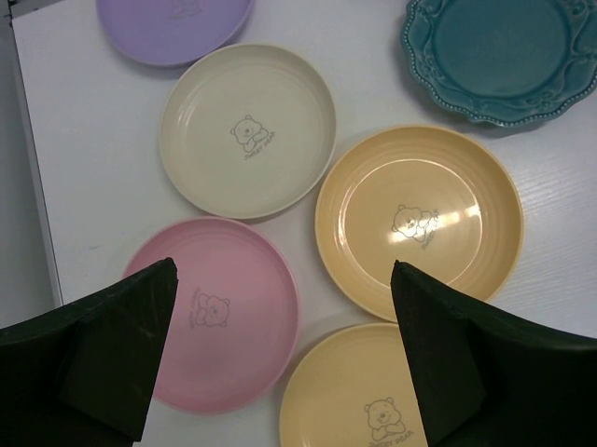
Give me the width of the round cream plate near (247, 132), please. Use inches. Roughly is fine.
8 inches
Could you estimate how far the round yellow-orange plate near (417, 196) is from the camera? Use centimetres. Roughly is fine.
38 centimetres
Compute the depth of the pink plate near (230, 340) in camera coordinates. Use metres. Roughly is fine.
0.39 metres
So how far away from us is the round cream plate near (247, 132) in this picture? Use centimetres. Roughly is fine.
41 centimetres
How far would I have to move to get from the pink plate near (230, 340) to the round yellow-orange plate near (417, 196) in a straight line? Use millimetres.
248 millimetres
